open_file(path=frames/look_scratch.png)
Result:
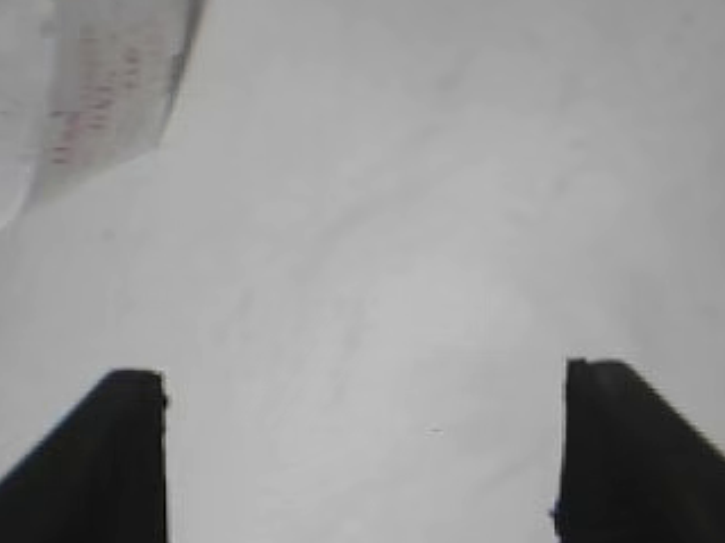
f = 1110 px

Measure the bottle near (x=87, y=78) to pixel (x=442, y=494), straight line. 15.7 cm.
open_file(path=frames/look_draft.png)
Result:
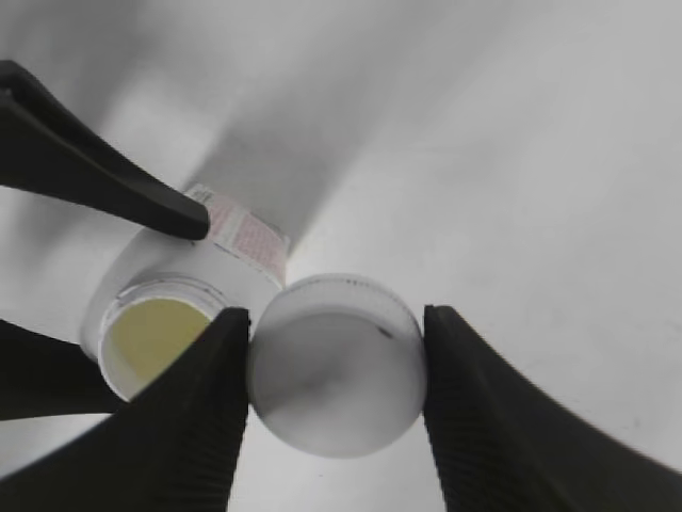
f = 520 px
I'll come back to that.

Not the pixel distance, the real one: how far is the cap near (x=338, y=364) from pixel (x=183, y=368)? 3.1 cm.
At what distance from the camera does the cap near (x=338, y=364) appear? 10.5 cm.
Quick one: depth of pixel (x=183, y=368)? 9.0 cm.
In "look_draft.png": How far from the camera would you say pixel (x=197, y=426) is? 7.8 cm.
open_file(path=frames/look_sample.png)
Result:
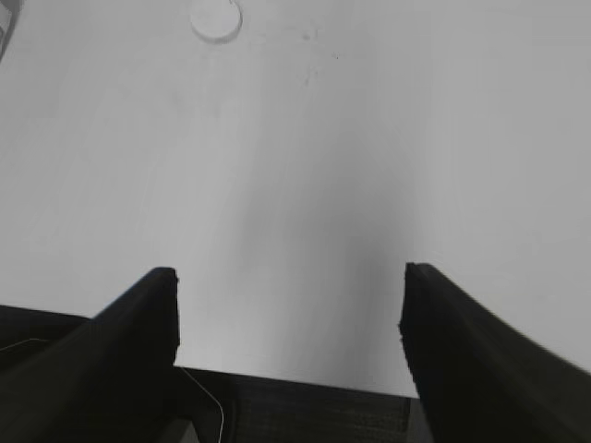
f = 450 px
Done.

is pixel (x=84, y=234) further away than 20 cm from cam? Yes.
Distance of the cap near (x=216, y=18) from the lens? 35.6 cm.
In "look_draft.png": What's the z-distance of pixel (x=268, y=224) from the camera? 25.8 cm.
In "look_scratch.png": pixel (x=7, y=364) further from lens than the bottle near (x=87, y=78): Yes.
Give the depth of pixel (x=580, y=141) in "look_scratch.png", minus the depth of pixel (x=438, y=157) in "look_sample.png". -6.1 cm.
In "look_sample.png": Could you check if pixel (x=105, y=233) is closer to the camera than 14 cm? No.
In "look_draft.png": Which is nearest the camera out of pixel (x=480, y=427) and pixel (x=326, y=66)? Pixel (x=480, y=427).
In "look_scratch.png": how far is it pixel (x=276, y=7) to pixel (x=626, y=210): 10.6 cm.
